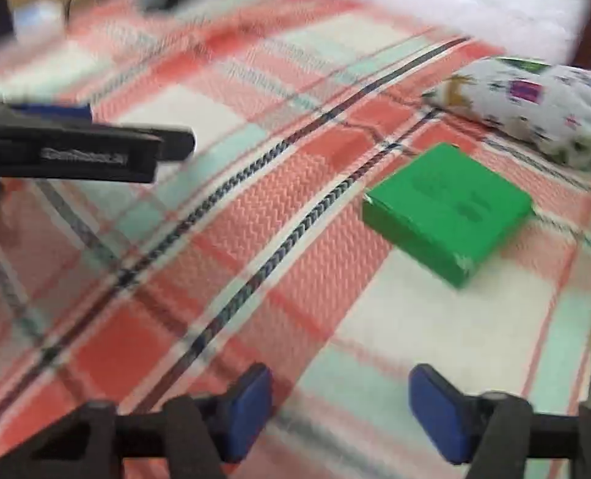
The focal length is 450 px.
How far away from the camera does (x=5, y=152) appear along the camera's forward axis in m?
0.130

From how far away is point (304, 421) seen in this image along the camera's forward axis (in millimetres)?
142

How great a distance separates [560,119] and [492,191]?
0.260 feet

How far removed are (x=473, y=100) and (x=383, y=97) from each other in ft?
0.195

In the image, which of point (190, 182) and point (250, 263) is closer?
point (250, 263)

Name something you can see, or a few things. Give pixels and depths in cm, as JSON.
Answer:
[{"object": "flat box", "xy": [446, 211], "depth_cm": 18.5}]

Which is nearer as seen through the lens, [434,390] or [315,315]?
[434,390]

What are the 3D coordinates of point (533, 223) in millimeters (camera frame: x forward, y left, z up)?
(204, -118, 9)

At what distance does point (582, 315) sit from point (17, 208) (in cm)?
28.4

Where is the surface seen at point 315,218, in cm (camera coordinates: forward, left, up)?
(20.7, -0.9, 0.9)

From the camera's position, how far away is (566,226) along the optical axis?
7.98 inches

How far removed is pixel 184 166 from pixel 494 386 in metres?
0.181

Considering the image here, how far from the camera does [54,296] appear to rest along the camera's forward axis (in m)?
0.178

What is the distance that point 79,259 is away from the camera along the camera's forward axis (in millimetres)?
191

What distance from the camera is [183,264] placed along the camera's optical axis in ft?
0.623

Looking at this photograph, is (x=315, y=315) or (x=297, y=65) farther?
(x=297, y=65)

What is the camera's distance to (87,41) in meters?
0.364

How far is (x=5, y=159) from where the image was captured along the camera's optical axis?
131 millimetres
